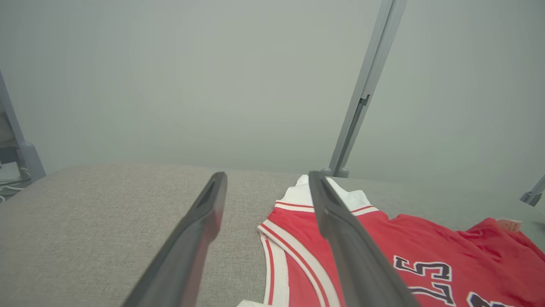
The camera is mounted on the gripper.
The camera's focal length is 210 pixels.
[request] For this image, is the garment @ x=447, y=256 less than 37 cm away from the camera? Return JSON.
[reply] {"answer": true}
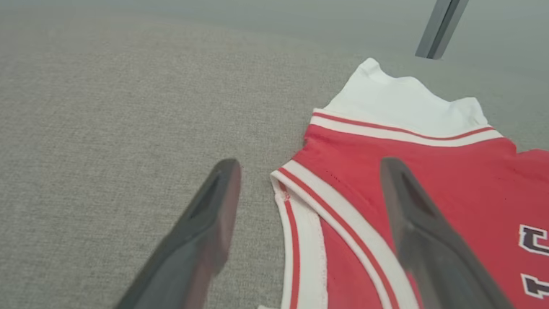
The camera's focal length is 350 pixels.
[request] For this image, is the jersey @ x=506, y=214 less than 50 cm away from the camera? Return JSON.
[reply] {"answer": true}
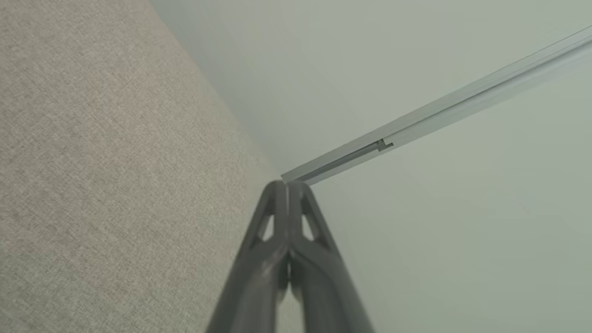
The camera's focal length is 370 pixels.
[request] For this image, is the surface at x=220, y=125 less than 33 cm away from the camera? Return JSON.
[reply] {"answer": false}
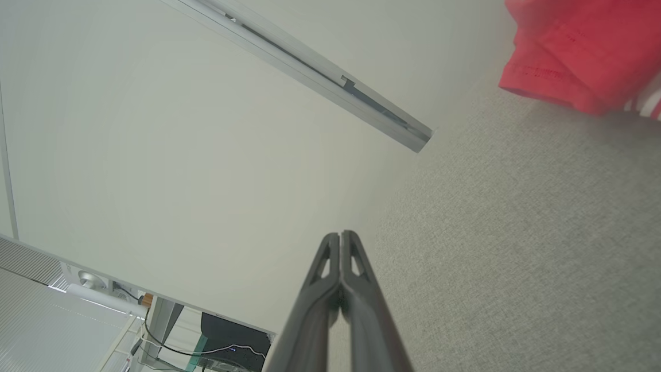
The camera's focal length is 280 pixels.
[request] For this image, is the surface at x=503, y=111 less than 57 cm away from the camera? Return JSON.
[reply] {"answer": true}
